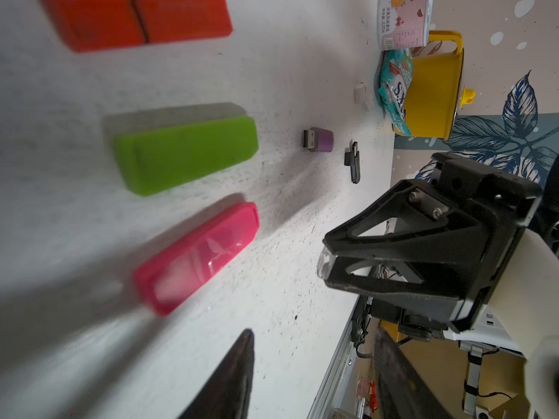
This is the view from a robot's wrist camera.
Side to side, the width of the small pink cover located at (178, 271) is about two centimetres.
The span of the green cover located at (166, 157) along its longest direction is five centimetres.
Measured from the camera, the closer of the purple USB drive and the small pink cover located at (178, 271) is the small pink cover.
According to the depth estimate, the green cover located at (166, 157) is eight centimetres from the camera.
